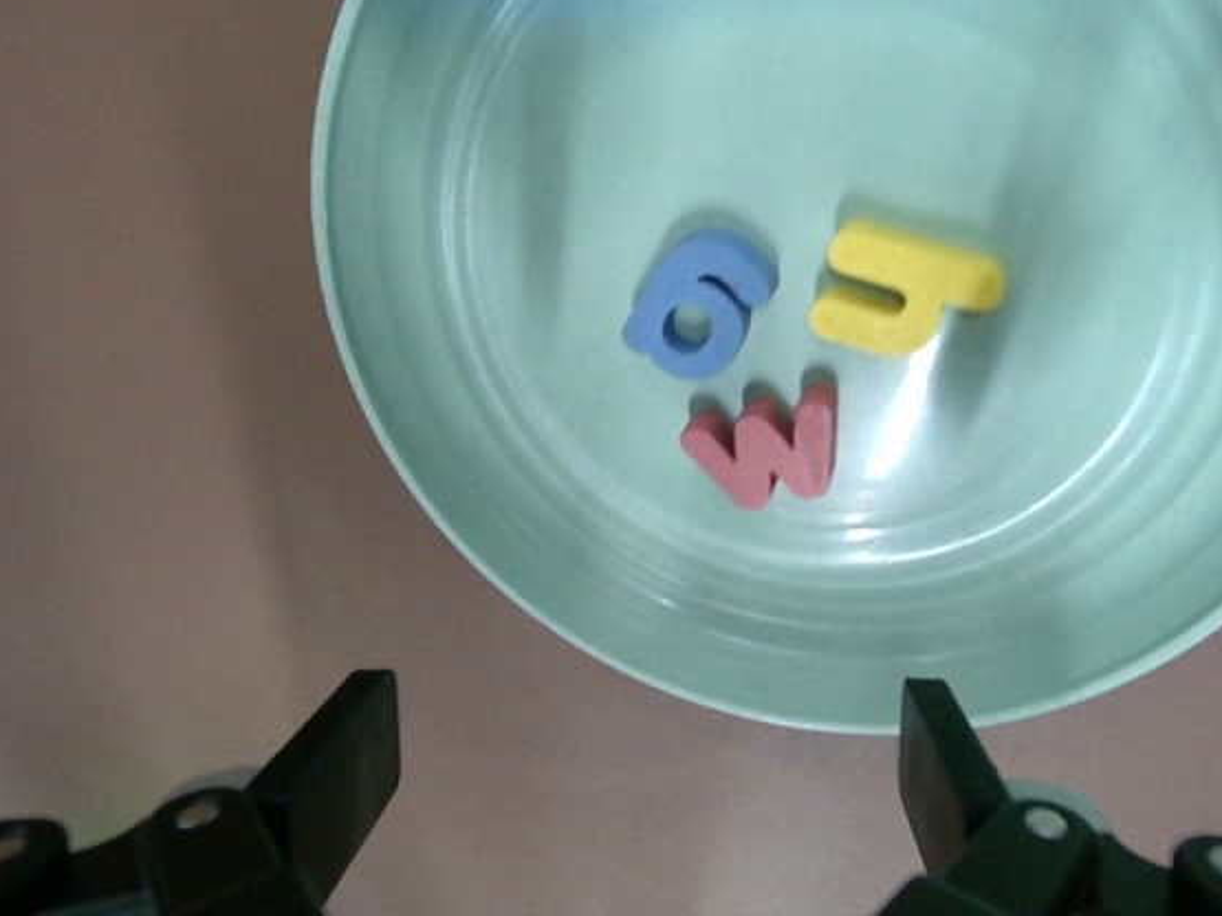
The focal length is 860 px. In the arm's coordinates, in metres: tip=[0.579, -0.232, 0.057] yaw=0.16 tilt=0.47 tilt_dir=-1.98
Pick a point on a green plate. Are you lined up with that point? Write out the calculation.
Green plate: pixel (1106, 73)
Going straight down, the gripper lands at: (721, 547)
Error right in the picture: about 0.068 m
Error up in the picture: about 0.113 m
Picture right, in the arm's axes = (cos(yaw), sin(yaw)) = (cos(0.16), sin(0.16)) = (0.987, 0.159)
Picture up, in the arm's axes = (-sin(yaw), cos(yaw)) = (-0.159, 0.987)
Move = error right * picture right + error up * picture up = 0.068 * (0.987, 0.159) + 0.113 * (-0.159, 0.987) = (0.049, 0.122) m
Target = tip + move = (0.579, -0.232) + (0.049, 0.122) = (0.628, -0.110) m
Length of the move = sqrt(0.049^2 + 0.122^2) = 0.131 m
Lined up (within 0.02 m)? 0.131 >= 0.02, so no
